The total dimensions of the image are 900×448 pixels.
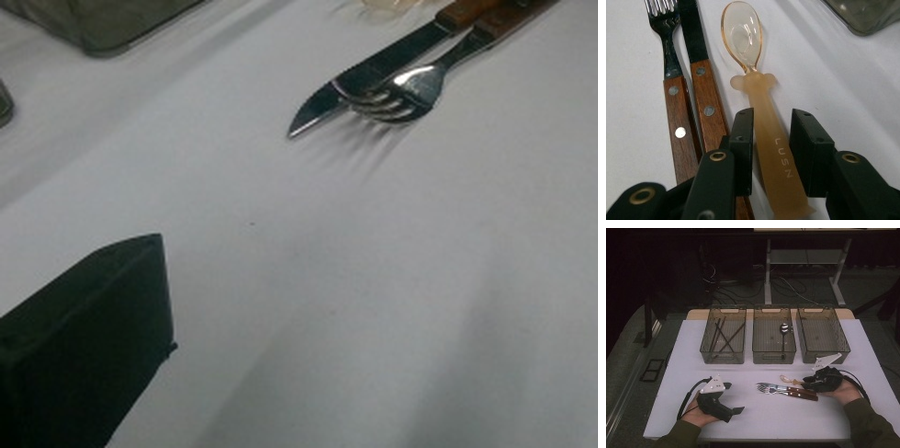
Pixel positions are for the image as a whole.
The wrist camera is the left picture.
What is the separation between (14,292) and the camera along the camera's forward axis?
0.139 meters

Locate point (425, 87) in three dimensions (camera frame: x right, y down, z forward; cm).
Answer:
(5.4, -5.9, 19.4)

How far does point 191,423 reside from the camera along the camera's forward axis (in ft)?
0.388

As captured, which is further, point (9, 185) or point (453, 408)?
point (9, 185)

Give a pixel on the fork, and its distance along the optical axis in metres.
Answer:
(401, 84), 0.194 metres

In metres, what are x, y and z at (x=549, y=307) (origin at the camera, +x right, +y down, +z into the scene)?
(0.078, 0.026, 0.137)

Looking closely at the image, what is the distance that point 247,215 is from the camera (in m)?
0.156

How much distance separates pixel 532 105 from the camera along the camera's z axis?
7.61 inches

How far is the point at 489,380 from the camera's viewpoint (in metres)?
0.124

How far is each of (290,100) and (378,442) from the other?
5.17 inches

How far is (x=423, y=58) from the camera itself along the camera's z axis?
20.7cm

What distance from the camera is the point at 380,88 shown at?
0.191m

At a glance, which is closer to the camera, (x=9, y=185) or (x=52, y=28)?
(x=9, y=185)

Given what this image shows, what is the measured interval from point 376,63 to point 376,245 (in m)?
0.092

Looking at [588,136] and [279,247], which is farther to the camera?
[588,136]

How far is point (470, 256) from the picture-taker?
148mm

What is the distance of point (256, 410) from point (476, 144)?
0.127m

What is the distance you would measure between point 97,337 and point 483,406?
3.86 inches
